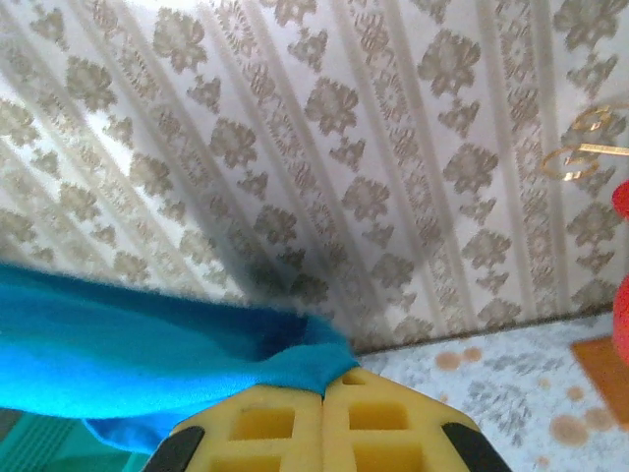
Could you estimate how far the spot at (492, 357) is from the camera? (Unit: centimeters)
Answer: 59 centimeters.
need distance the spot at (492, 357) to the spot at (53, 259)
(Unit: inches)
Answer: 30 inches.
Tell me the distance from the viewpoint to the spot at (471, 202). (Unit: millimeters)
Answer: 519 millimeters.
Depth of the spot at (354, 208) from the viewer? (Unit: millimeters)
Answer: 546 millimeters.
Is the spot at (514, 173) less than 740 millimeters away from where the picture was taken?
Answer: Yes.
